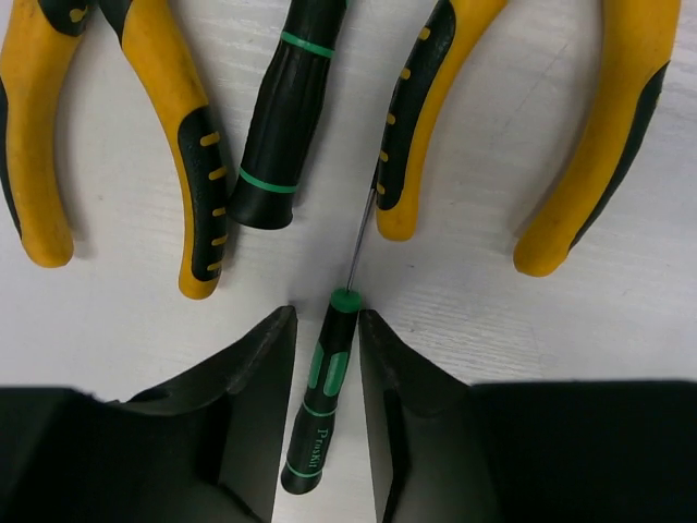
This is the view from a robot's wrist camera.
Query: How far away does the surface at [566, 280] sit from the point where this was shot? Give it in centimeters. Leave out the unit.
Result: 13.5
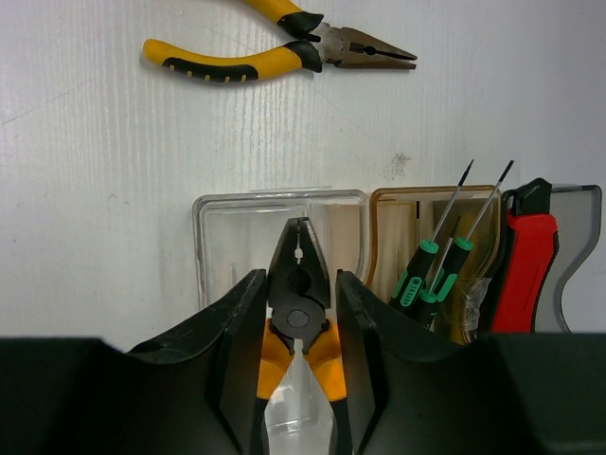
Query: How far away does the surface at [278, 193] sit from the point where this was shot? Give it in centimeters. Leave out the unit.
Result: 22.7
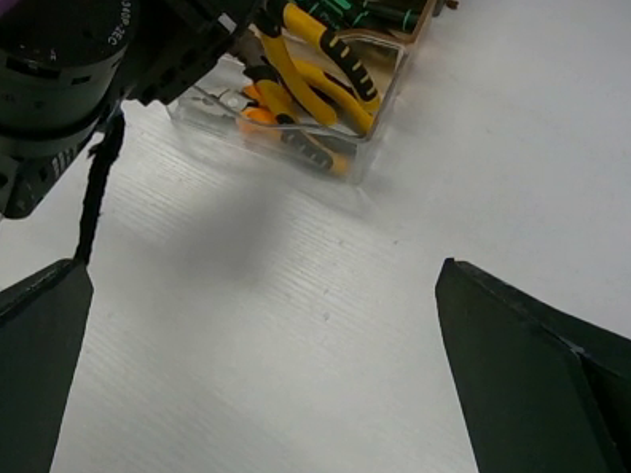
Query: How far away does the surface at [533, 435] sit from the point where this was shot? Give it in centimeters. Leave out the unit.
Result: 10.1
